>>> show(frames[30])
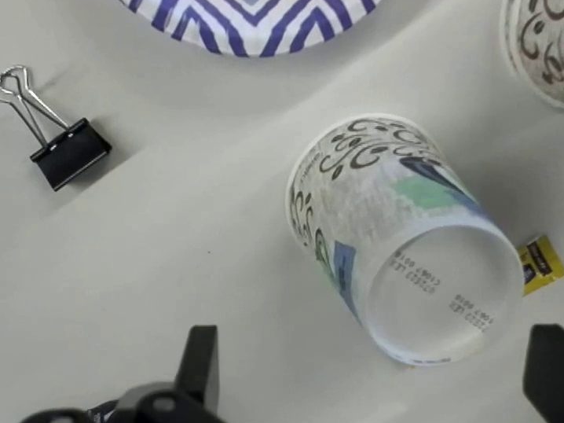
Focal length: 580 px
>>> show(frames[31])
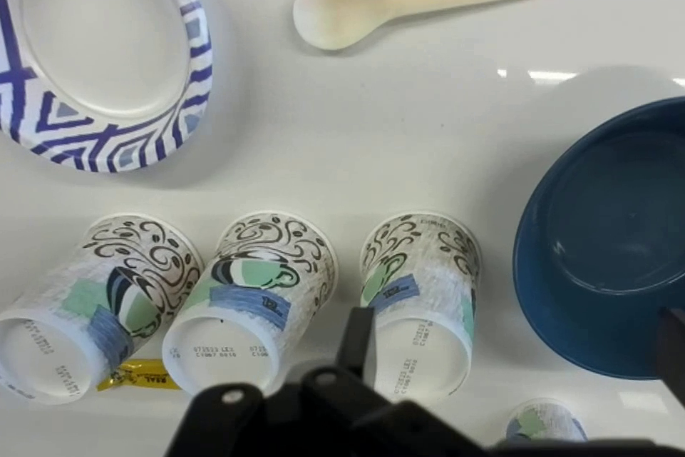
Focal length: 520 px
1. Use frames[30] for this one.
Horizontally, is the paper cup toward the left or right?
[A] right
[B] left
A
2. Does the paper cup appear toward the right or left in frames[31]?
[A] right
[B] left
B
